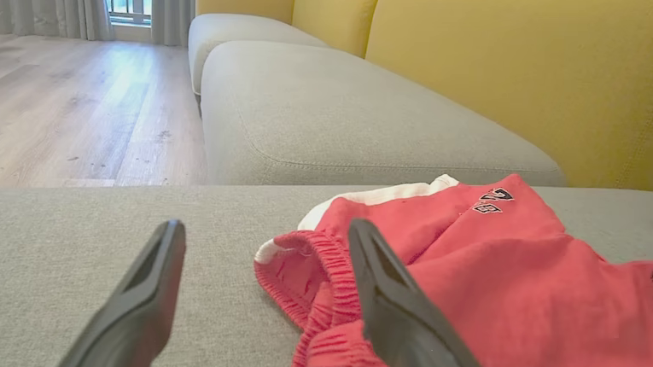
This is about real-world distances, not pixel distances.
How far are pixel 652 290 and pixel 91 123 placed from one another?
166.1 centimetres

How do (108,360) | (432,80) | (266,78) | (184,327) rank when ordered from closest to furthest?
(108,360) < (184,327) < (266,78) < (432,80)

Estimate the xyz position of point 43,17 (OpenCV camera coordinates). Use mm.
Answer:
(-2167, -1295, 2957)

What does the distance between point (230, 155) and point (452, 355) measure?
0.635 m

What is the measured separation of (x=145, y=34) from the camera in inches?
129.63

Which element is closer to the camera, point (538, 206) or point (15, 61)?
point (538, 206)

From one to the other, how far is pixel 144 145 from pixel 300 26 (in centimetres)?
141.4

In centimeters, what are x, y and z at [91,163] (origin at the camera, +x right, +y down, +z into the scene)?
(-71.0, -6.3, 118.4)

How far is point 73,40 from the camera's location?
2.974 metres

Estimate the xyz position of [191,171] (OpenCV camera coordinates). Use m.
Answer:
(-0.414, -0.036, 1.247)

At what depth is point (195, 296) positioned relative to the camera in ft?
0.766

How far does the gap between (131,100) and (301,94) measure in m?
1.340

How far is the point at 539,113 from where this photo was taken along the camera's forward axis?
0.871 m

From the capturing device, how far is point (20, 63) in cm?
214.0

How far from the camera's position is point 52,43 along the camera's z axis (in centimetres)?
279.6

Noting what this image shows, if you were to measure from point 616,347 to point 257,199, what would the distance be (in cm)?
26.7

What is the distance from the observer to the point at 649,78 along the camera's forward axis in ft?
2.291

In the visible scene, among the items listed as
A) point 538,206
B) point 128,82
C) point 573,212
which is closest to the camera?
point 538,206

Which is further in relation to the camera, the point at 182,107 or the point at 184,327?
the point at 182,107

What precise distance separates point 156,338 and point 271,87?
813mm

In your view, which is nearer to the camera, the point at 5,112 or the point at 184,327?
the point at 184,327

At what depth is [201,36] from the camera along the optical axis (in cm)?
183.1

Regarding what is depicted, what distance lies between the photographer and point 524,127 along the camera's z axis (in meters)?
0.903
